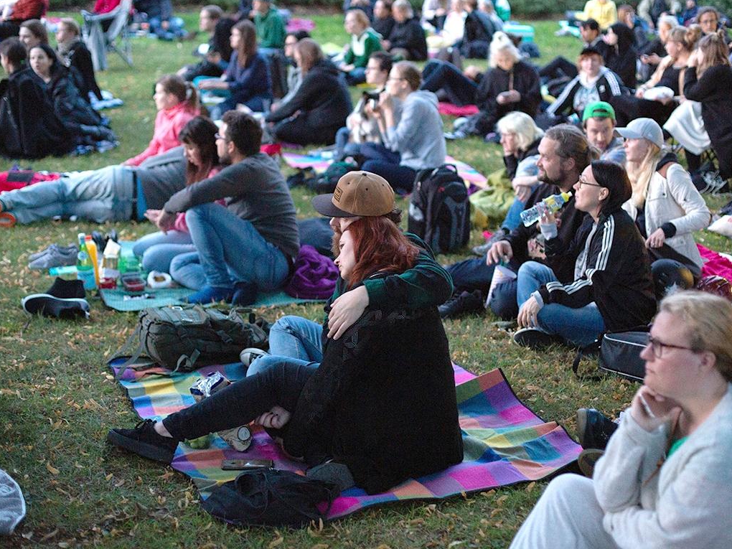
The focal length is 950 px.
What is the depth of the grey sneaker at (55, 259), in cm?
713.7
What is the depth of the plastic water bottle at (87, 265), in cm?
669.1
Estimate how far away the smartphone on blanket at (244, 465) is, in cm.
418.4
